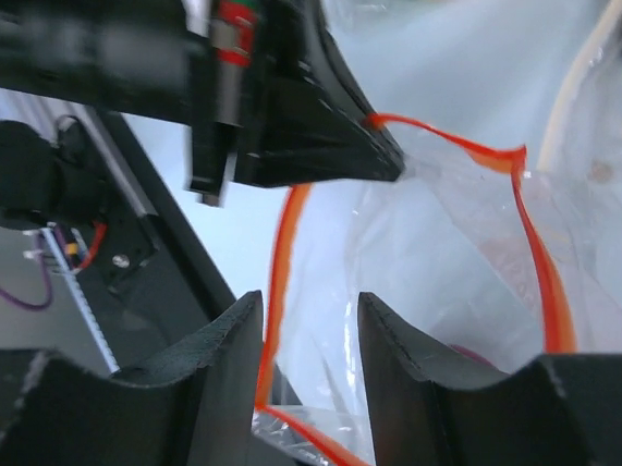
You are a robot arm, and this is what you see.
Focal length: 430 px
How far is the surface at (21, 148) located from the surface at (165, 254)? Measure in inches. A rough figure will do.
6 inches.
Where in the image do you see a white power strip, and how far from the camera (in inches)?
I don't see the white power strip anywhere in the frame.
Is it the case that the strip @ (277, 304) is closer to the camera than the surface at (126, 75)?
Nope.
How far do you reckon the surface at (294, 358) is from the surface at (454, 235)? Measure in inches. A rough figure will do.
7 inches.
